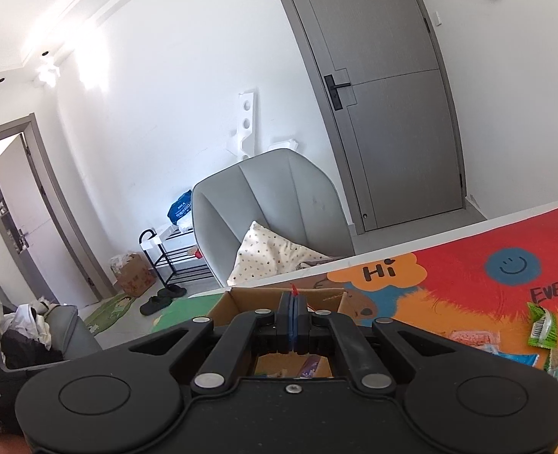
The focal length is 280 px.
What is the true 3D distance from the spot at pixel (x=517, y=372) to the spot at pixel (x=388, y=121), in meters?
1.861 meters

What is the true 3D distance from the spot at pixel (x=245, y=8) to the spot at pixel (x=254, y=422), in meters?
2.042 meters

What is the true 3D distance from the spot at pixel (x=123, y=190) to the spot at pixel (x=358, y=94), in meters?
2.004 meters

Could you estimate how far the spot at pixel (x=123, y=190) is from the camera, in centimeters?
220.9 centimeters

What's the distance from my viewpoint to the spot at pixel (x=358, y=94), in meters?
1.605 meters

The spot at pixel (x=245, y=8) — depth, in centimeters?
145.6 centimeters

